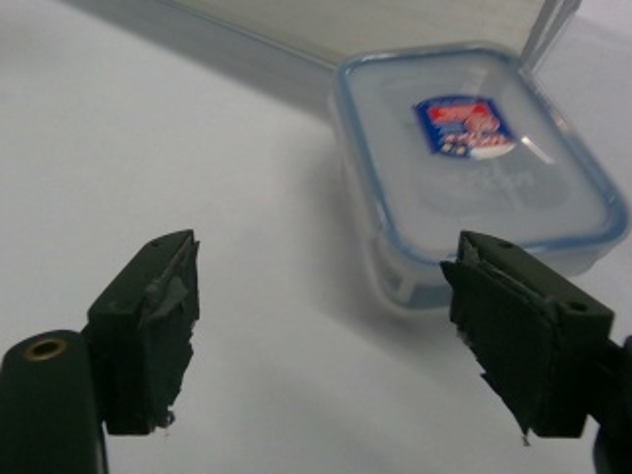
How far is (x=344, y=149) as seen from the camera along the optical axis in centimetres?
18.8

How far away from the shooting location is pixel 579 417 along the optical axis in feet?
0.24

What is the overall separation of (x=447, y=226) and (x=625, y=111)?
192 millimetres

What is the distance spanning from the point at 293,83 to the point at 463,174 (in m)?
0.15

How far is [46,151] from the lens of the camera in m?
0.25

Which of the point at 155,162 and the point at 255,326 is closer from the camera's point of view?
the point at 255,326

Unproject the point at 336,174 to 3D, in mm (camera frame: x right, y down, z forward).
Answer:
(11, -34, 239)

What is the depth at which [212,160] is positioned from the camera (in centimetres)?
24.3

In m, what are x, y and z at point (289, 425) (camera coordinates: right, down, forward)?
(-0.011, 0.073, 0.165)

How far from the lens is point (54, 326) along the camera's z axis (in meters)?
0.18

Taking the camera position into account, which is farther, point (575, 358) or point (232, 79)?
point (232, 79)

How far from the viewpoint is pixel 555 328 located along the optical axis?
0.07 metres

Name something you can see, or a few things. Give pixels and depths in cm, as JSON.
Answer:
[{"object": "container", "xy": [476, 178], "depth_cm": 16.8}, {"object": "red-and-blue label", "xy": [463, 125], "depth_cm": 18.3}]

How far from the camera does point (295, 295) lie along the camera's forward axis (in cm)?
19.7

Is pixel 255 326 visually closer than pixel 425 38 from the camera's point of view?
Yes

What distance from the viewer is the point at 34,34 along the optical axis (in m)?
0.32

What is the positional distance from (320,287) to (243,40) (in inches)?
8.15

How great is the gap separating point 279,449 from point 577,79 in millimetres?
285
